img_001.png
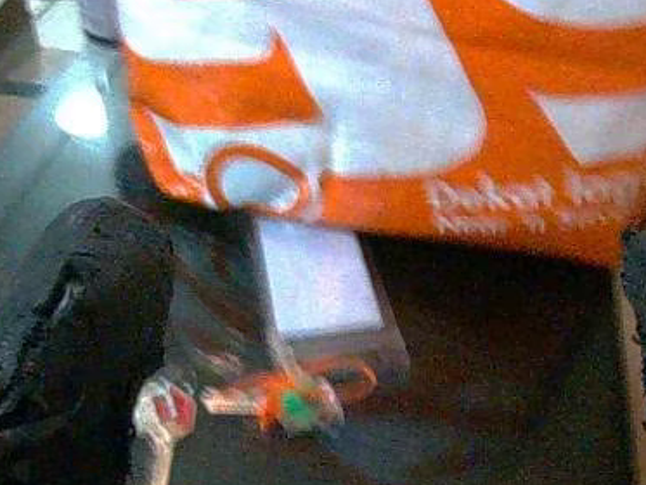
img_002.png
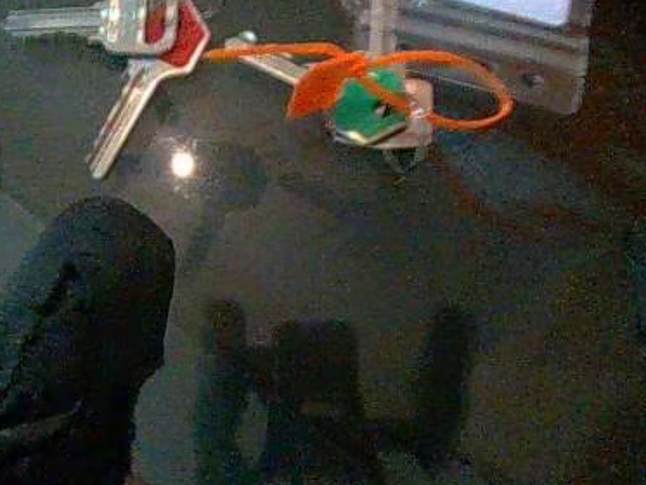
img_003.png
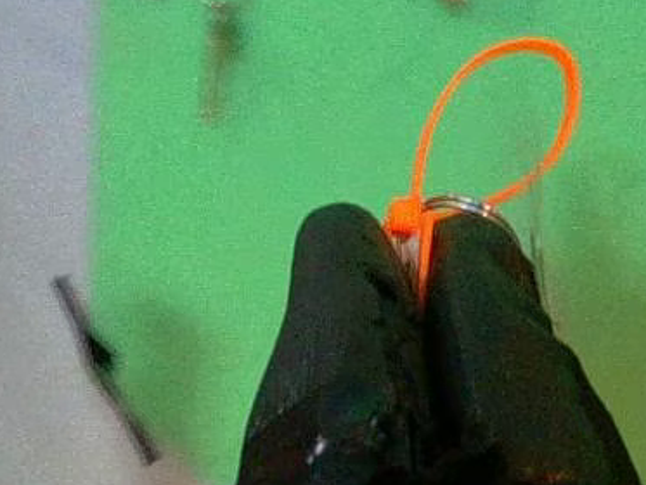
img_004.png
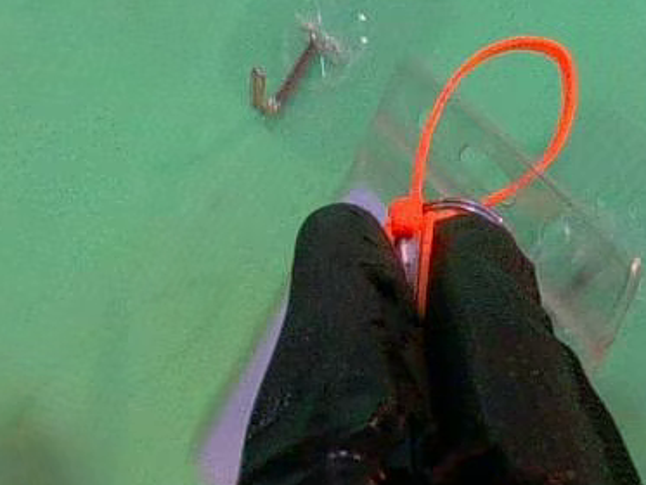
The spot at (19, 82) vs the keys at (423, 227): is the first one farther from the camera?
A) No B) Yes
B) Yes
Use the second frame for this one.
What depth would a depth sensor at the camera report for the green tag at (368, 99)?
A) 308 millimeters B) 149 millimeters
B) 149 millimeters
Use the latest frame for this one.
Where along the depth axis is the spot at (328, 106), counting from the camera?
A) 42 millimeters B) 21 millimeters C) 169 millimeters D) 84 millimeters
C) 169 millimeters
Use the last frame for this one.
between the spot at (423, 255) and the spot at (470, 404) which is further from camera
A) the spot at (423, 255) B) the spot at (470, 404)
A) the spot at (423, 255)
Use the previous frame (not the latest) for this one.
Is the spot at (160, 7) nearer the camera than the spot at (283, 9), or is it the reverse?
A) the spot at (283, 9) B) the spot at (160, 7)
A) the spot at (283, 9)
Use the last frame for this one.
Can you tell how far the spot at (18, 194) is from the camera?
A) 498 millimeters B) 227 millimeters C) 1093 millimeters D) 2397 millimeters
B) 227 millimeters
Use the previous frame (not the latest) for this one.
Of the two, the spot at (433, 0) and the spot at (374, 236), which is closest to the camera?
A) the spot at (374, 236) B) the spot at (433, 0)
A) the spot at (374, 236)
